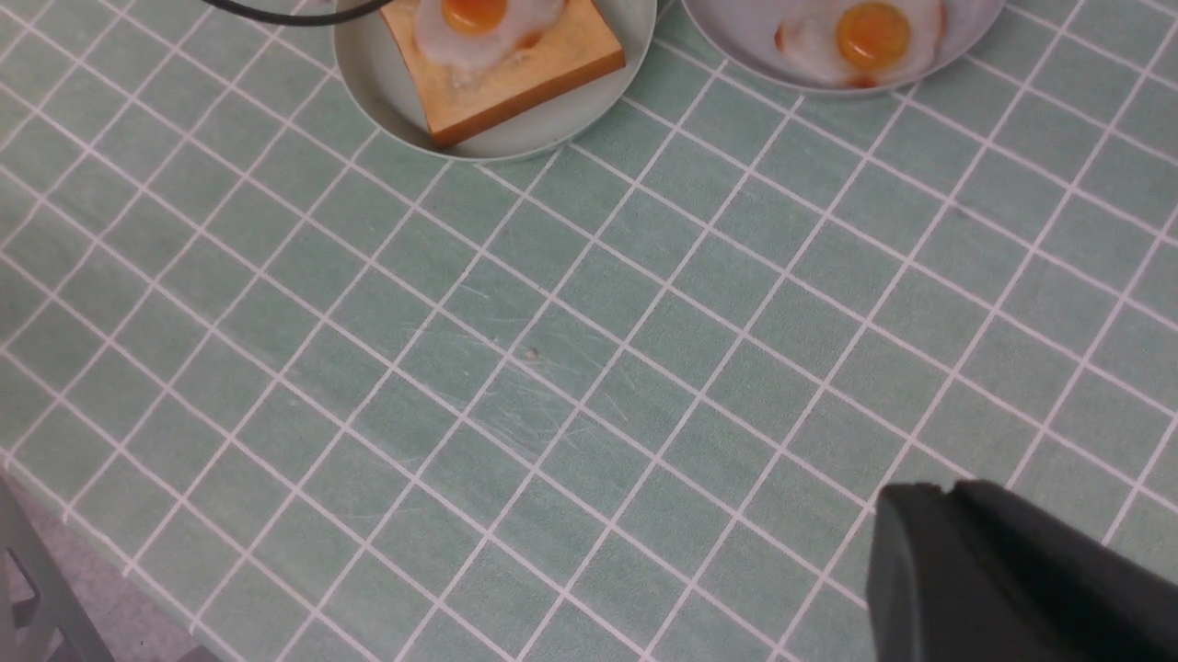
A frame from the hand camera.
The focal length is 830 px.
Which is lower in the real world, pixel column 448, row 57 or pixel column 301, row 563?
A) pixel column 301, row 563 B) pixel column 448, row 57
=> A
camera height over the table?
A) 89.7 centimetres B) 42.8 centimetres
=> B
